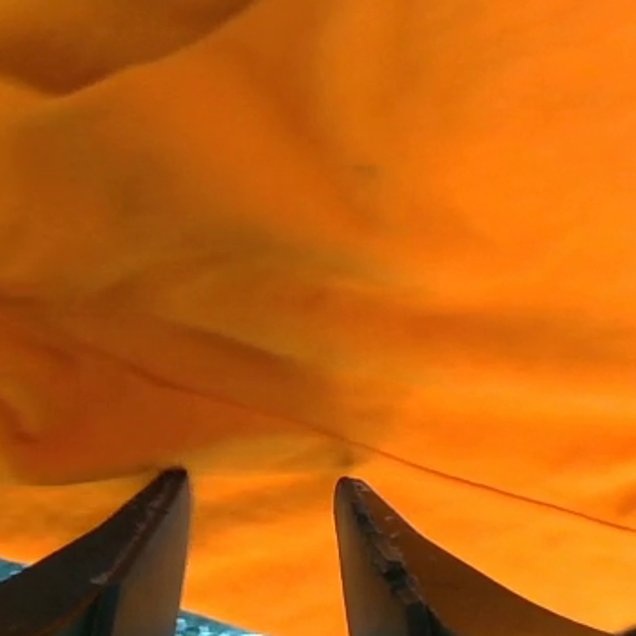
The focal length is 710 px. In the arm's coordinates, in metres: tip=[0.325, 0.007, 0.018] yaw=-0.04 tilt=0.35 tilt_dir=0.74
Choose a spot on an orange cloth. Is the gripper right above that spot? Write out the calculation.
Orange cloth: pixel (477, 240)
Going straight down, the gripper lands at: (252, 474)
Gap right in the picture ~ 0.045 m
Gap up in the picture ~ 0.050 m
Picture right, in the arm's axes = (cos(yaw), sin(yaw)) = (cos(-0.04), sin(-0.04)) = (0.999, -0.040)
Picture up, in the arm's axes = (-sin(yaw), cos(yaw)) = (0.040, 0.999)
Move = gap right * picture right + gap up * picture up = 0.045 * (0.999, -0.040) + 0.050 * (0.040, 0.999) = (0.047, 0.048) m
Target = tip + move = (0.325, 0.007) + (0.047, 0.048) = (0.372, 0.055) m
Distance to move = sqrt(0.047**2 + 0.048**2) = 0.067 m
Lined up (within 0.02 m)? 0.067 >= 0.02, so no
